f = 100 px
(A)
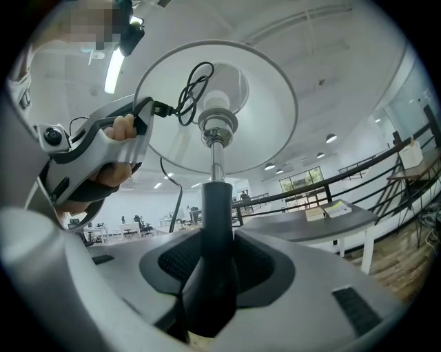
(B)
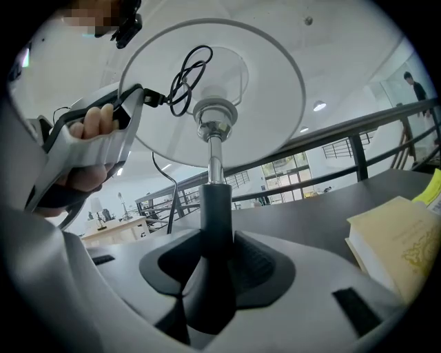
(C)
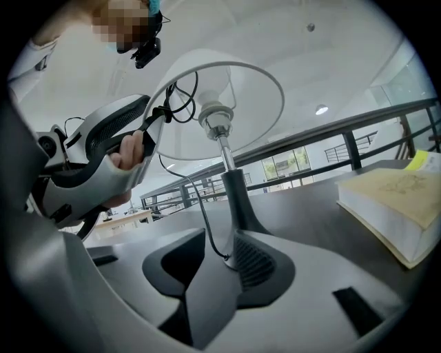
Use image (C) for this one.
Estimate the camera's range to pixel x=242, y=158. 0.68 m, roughly.
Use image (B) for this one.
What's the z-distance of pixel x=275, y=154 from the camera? Roughly 0.50 m from the viewpoint.
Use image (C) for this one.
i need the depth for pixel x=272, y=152 0.58 m.
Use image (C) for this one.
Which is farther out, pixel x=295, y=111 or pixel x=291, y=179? Looks like pixel x=295, y=111.
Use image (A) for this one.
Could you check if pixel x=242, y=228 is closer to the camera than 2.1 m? yes
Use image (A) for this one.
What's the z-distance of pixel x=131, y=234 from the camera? About 4.70 m from the camera.
